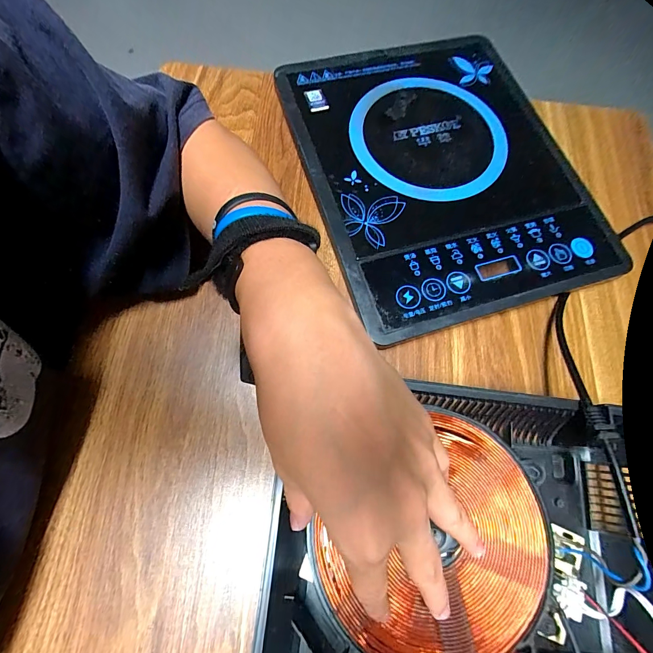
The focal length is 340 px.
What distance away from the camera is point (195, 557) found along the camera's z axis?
0.254 m

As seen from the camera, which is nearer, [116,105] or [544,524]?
[116,105]

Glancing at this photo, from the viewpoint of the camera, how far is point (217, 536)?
10.22 inches

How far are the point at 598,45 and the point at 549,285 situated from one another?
475mm

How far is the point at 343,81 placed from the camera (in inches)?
15.75

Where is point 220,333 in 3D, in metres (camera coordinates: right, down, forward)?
(-0.095, 0.006, 0.308)

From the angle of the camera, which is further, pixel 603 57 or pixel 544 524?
pixel 603 57

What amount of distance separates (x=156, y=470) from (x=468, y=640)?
24.1 cm

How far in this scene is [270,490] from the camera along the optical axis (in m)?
0.273

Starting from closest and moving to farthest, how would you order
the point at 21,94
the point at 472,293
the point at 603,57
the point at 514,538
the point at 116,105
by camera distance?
the point at 21,94, the point at 116,105, the point at 514,538, the point at 472,293, the point at 603,57

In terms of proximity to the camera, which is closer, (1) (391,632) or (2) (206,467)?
(1) (391,632)

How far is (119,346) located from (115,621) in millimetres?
200

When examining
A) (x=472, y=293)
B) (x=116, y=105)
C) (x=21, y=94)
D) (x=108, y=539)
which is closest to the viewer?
(x=21, y=94)

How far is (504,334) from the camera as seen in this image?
324mm

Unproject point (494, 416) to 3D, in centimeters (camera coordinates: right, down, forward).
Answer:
(13.0, 7.0, 26.6)

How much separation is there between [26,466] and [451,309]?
335 millimetres

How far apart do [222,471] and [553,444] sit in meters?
0.271

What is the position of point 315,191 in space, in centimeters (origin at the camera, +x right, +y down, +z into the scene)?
(-1.1, -13.7, 34.8)

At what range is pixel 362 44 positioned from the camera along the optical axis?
38.8 cm

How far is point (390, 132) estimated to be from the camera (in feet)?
1.224

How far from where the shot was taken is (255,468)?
27.6cm

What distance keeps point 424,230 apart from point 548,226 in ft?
0.413

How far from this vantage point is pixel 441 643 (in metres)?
0.206
